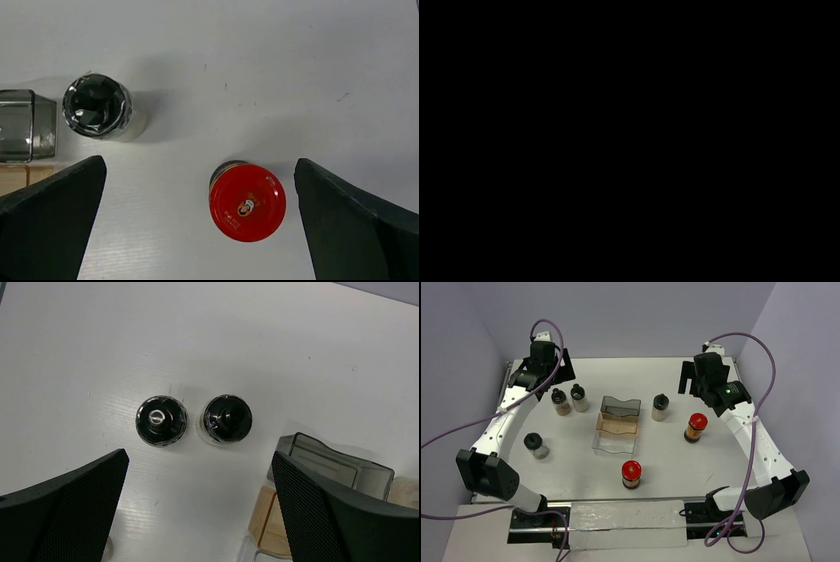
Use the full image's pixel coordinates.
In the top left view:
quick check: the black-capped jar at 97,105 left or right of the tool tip Left.
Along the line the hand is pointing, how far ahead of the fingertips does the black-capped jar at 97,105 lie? 12.9 cm.
